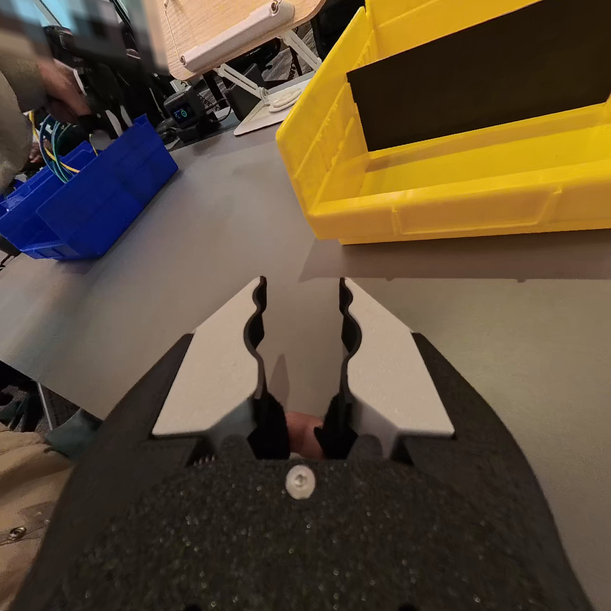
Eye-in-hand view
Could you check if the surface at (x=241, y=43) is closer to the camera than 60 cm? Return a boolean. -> true
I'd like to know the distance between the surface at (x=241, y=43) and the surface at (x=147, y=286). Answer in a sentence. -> Measured point to point, the surface at (x=241, y=43) and the surface at (x=147, y=286) are 37.9 cm apart.
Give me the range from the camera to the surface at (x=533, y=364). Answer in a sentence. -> The range from the camera to the surface at (x=533, y=364) is 13.0 cm.
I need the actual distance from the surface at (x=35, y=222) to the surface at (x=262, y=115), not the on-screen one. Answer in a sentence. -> The actual distance between the surface at (x=35, y=222) and the surface at (x=262, y=115) is close to 50.5 cm.
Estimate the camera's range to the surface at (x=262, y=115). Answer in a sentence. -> From the look of it, the surface at (x=262, y=115) is 53.4 cm from the camera.
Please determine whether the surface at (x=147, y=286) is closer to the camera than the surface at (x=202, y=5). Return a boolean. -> true
